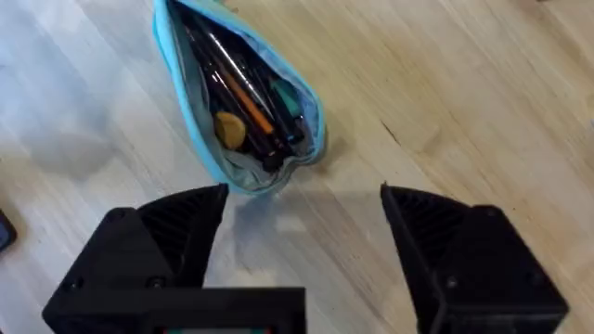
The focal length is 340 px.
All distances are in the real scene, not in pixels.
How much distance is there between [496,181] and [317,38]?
0.813ft

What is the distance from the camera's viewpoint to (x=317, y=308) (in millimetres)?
354

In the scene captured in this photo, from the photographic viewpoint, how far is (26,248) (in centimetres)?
35.9

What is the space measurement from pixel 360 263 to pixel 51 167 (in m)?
0.35

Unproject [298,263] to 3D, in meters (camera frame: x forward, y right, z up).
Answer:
(0.358, -0.003, -0.108)

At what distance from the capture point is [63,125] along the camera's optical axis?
369mm

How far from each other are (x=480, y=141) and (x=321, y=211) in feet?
0.62

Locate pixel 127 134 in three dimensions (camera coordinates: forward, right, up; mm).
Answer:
(368, -188, 30)

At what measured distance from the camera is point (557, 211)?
0.36m

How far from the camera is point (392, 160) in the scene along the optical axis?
0.37 metres

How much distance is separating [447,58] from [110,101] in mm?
373

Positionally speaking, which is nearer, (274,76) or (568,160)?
(274,76)

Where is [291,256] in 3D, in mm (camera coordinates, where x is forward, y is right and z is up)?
(359, -10, -100)

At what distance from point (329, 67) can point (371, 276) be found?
9.02 inches

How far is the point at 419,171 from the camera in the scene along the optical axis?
36.5 centimetres

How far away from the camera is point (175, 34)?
0.941ft

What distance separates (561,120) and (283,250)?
1.091 feet

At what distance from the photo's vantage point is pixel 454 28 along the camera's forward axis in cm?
37.8

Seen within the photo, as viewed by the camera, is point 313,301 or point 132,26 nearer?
point 313,301

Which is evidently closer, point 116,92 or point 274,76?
point 274,76

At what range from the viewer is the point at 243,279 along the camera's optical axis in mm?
357
